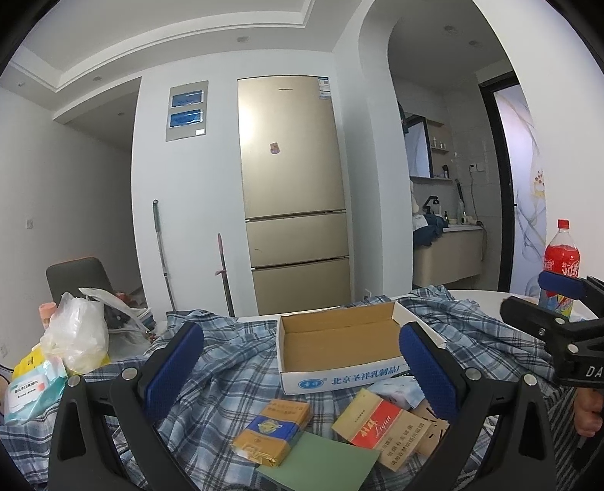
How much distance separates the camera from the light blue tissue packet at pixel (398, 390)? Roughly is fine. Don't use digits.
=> One hundred eighty-nine millimetres
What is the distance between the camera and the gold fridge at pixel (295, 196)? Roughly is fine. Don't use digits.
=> One thousand one hundred seventy-seven millimetres
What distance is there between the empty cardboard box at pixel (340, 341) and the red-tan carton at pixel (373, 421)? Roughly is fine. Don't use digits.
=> Two hundred twenty-four millimetres
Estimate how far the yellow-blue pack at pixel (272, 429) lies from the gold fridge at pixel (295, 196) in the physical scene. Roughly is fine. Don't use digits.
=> One thousand eighty-five millimetres
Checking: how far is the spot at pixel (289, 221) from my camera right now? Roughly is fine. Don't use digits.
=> One thousand one hundred eighty-six millimetres
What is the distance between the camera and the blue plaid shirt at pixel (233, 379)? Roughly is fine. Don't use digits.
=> Three hundred one millimetres
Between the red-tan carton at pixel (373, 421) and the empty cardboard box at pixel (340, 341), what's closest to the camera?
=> The red-tan carton
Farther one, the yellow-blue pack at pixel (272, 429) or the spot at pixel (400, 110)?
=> The spot at pixel (400, 110)
